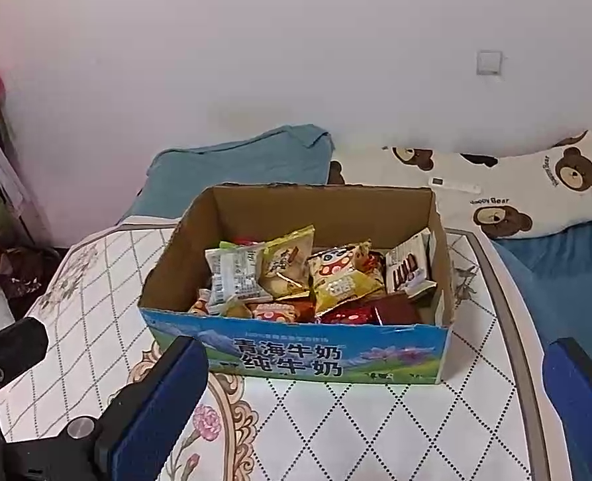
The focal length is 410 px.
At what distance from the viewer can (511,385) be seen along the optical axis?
1.277ft

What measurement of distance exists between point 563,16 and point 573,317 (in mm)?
862

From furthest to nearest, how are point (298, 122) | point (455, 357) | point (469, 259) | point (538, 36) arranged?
point (298, 122), point (538, 36), point (469, 259), point (455, 357)

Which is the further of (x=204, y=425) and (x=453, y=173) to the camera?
(x=453, y=173)

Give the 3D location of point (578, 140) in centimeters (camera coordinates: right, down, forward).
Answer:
(85.8, -30.7, 102.2)

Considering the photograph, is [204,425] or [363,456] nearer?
[363,456]

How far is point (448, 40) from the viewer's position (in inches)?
40.96

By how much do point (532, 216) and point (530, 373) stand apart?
76.2 cm

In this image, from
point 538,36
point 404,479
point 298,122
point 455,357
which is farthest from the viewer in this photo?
point 298,122

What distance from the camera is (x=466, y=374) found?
419mm

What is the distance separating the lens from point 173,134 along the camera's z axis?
4.855ft

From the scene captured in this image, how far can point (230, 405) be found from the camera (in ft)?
1.480

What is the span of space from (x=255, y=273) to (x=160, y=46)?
1112 millimetres

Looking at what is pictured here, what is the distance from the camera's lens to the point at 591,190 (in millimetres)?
945

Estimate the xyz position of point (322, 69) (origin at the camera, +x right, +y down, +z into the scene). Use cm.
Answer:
(7.0, -52.8, 120.2)

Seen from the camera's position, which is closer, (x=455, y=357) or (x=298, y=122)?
(x=455, y=357)

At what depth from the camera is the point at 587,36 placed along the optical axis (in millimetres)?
884

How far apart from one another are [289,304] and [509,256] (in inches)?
14.14

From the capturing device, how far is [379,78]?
117.4 cm

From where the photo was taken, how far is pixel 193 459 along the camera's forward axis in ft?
1.352

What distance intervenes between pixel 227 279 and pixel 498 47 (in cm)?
103.6

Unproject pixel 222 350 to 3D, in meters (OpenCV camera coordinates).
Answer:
(-0.083, 0.118, 0.435)

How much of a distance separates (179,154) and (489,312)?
128.4 cm
